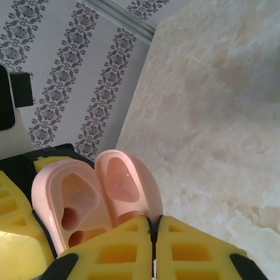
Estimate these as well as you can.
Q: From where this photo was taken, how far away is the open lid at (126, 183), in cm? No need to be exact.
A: 10
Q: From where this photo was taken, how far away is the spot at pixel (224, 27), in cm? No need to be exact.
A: 42
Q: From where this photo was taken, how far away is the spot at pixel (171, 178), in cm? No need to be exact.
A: 41
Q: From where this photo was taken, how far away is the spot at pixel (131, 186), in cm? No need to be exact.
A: 9
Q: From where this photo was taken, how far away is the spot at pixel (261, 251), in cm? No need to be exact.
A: 23
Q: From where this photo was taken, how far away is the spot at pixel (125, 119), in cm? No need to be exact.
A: 70
